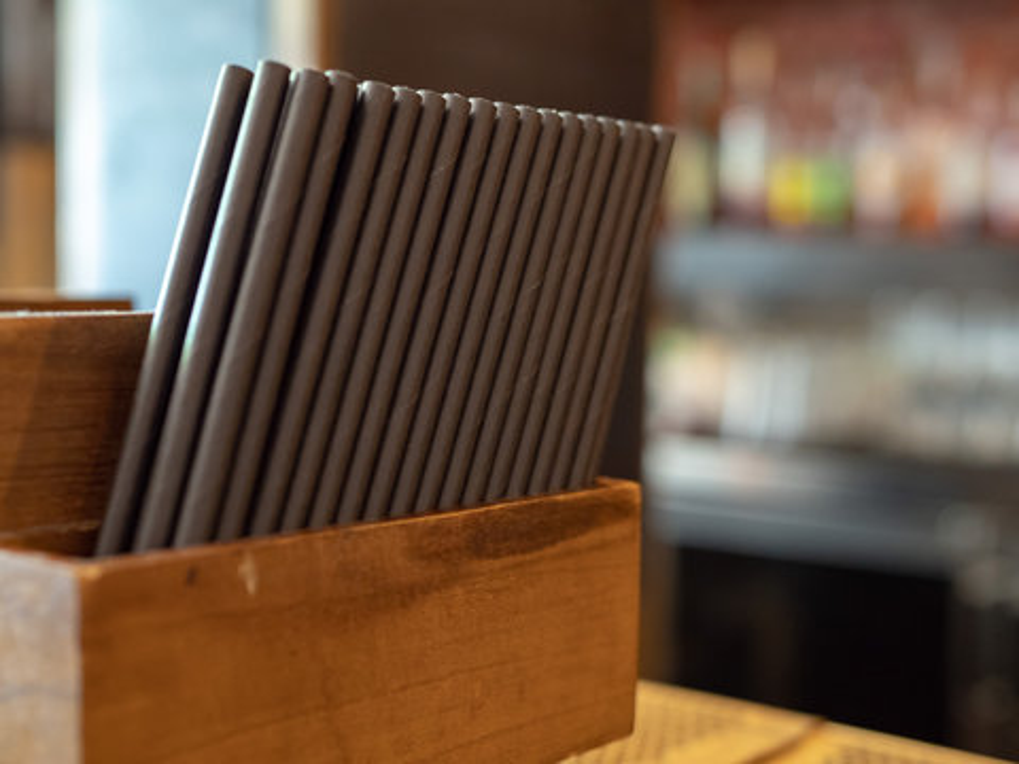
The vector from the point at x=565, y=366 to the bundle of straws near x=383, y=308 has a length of 7.1 cm.
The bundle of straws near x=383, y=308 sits 48.8 cm from the camera.
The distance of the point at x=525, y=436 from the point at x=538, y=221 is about 5.4 cm.
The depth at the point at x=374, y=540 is 48.7 cm.
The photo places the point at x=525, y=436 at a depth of 53.5 cm.
